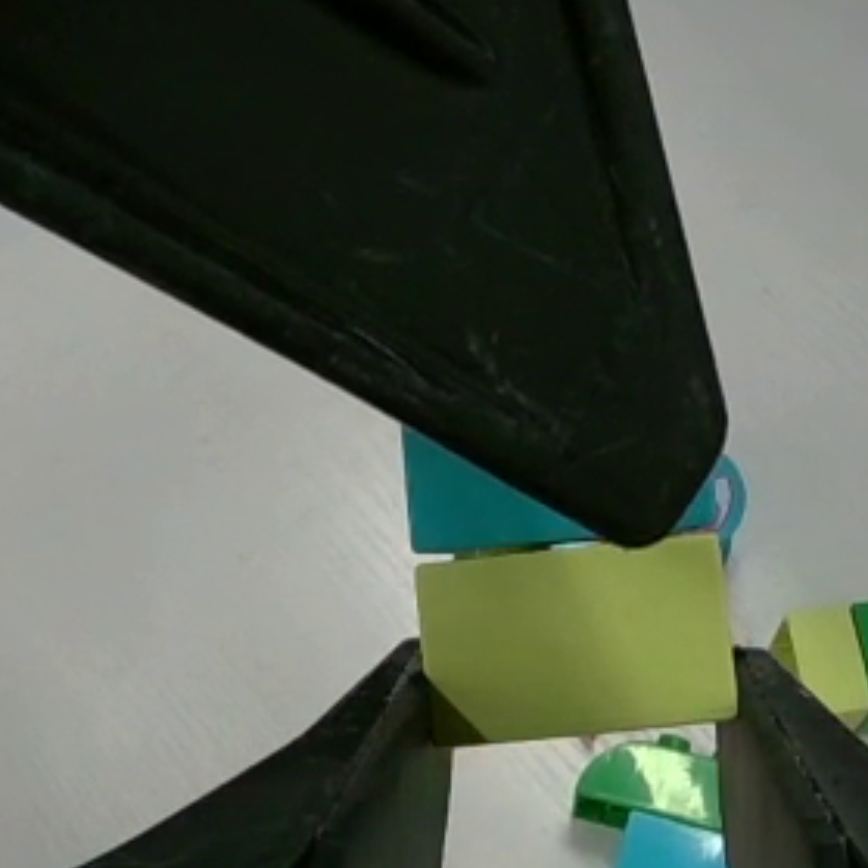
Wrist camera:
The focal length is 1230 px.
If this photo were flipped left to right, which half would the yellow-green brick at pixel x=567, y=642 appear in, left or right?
left

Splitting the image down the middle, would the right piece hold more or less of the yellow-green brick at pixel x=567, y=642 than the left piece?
more

